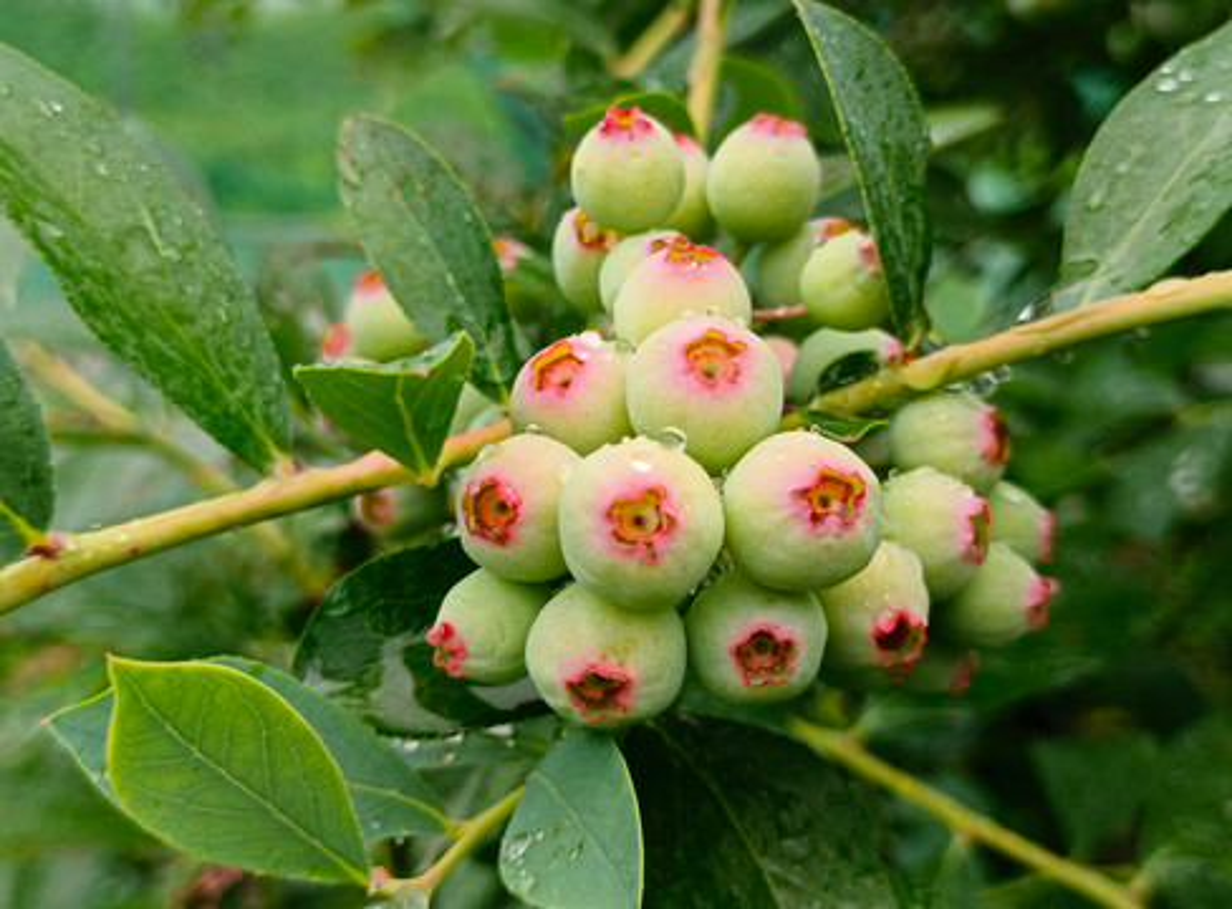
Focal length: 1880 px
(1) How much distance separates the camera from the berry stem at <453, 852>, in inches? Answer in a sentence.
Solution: It's 6.1 inches away.
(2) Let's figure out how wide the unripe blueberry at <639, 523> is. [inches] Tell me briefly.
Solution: Best guess: 0.5 inches.
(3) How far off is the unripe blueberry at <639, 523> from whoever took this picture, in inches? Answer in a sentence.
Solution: That's 5.3 inches.
